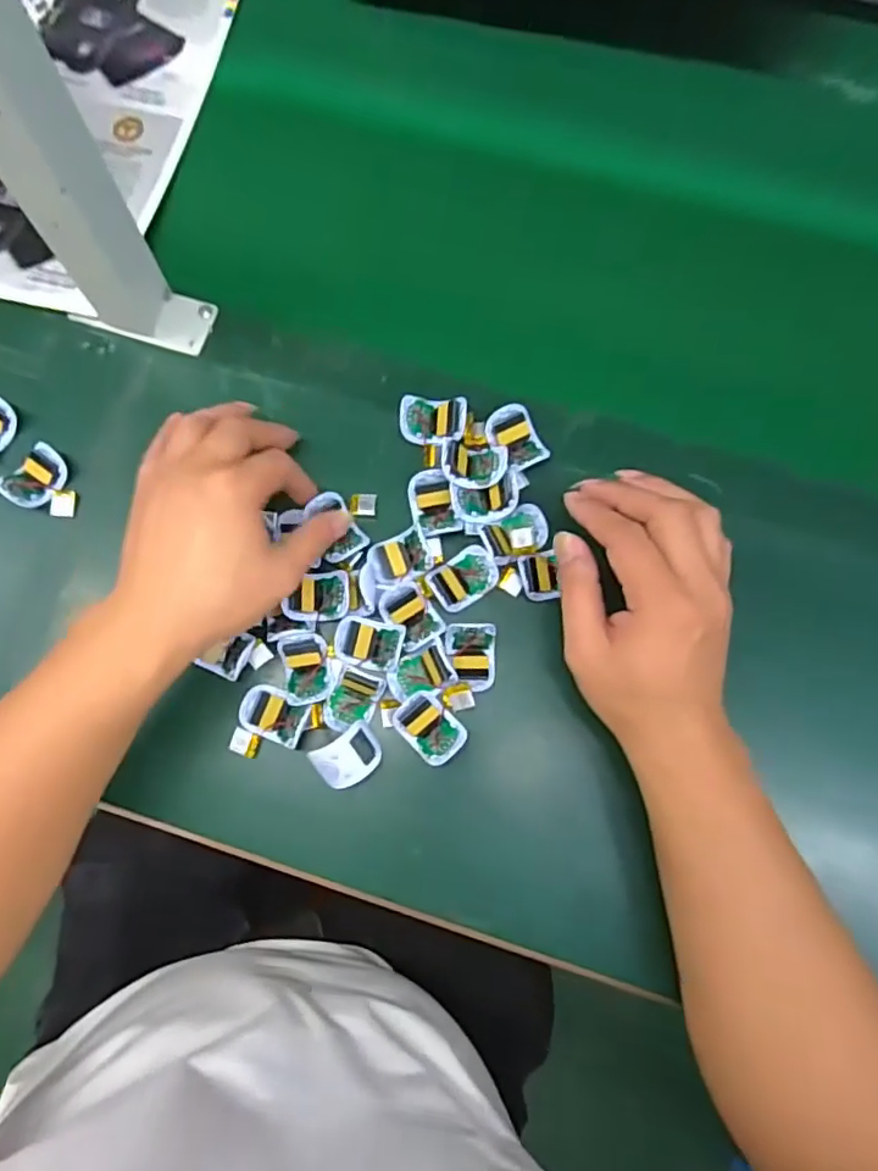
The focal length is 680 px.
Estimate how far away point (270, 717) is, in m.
0.41
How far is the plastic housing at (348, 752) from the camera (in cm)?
40.9
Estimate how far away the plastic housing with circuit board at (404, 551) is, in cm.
43.0
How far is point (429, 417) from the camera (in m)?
0.44
